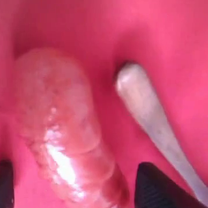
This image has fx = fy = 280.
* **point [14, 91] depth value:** 9.7 centimetres.
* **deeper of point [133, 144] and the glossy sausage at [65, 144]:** Point [133, 144].
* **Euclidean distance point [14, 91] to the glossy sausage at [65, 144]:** 2.6 centimetres.
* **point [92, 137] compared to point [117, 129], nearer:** Point [92, 137].
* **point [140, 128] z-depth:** 13.4 centimetres.
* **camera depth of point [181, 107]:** 13.8 centimetres.
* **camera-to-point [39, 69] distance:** 9.1 centimetres.
